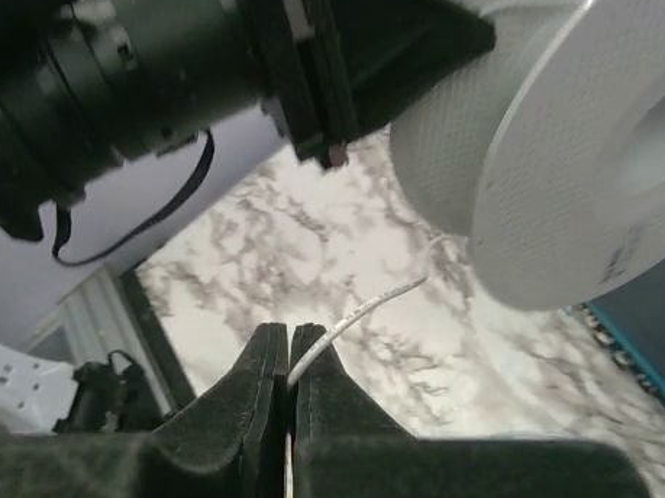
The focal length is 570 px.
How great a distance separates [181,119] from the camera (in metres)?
0.185

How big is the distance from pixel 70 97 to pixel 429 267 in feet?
1.579

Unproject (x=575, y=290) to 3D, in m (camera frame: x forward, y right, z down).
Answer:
(0.290, 0.123, 0.021)

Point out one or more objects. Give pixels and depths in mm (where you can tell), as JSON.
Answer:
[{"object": "spool", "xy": [604, 129], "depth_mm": 218}, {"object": "wire", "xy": [375, 303]}]

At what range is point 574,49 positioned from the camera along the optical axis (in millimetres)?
184

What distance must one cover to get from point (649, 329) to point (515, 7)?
12.43 inches

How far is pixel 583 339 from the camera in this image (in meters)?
0.506

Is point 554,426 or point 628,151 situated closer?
point 628,151

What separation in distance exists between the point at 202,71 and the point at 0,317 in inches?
29.30

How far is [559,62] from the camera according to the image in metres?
0.185

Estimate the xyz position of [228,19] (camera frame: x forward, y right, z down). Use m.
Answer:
(0.172, -0.031, -0.069)

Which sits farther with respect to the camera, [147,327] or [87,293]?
[87,293]

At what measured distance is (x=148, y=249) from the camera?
2.643 feet

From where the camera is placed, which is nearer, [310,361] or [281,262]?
[310,361]

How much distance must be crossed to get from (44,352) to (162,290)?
0.198m

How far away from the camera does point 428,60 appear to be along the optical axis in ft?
0.742

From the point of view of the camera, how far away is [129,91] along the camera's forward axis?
170 mm

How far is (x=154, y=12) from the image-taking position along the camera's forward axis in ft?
0.550
